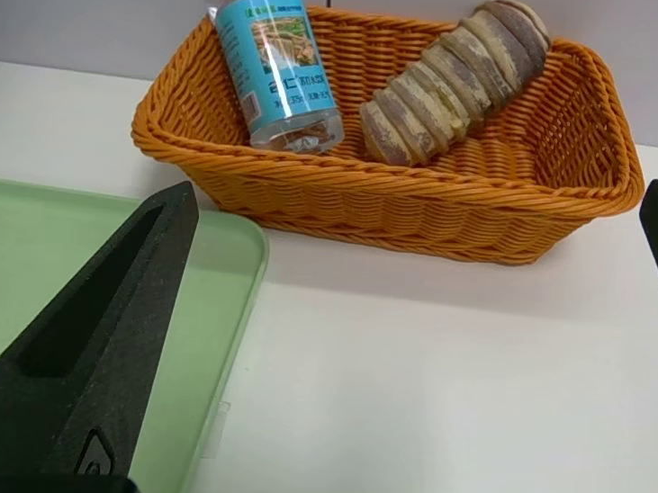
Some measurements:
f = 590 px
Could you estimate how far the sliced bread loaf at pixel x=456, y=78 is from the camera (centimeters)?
Estimated at 40.2 cm.
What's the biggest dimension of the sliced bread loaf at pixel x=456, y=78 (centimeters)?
I make the sliced bread loaf at pixel x=456, y=78 about 14.9 cm.
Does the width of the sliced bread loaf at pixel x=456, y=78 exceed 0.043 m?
yes
